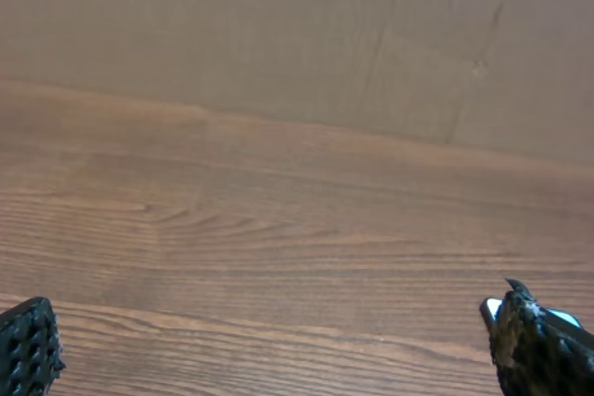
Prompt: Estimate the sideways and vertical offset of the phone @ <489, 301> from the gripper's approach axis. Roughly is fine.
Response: 19 cm to the right and 18 cm down

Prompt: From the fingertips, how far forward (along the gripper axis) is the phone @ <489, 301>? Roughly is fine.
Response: around 20 cm

